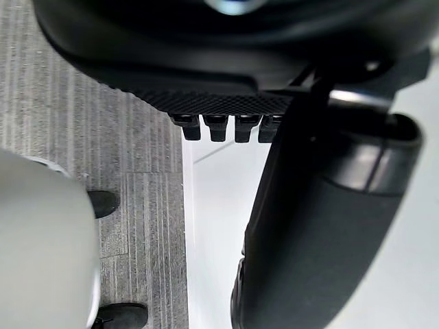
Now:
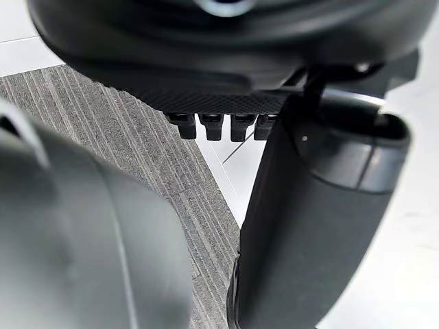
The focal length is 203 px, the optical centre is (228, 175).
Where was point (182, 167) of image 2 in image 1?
[157, 151]
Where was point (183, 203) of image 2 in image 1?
[143, 183]
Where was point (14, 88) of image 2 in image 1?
hidden
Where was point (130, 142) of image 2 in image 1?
[120, 107]
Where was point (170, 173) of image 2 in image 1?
[144, 151]
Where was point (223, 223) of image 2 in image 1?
[172, 216]
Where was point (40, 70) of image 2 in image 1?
hidden
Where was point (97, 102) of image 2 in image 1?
hidden
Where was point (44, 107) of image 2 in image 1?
hidden
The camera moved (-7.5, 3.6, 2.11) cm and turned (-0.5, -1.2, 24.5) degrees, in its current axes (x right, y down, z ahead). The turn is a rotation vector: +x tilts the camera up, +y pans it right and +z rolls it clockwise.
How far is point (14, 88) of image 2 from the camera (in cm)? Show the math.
In image 1: hidden, so can't triangulate
Estimated depth ≈ 48.3 cm
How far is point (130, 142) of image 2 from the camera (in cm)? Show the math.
In image 1: (120, 107)
Lens distortion: small
With the camera's turn undone = (120, 107) rotated by (0.5, 1.2, -24.5) degrees = (107, 155)
Parallax in x = 107 - 130 = -23 px
Pixels from centre = 107 - 228 = -121 px
Depth = (focal length * move right - pixels from centre * move ahead) / parallax = (203 * (-7.5) - (-121) * 2.11) / (-23) = (-1522.5 - (-255.31)) / (-23) = -1267.19 / (-23) = 55.1 cm
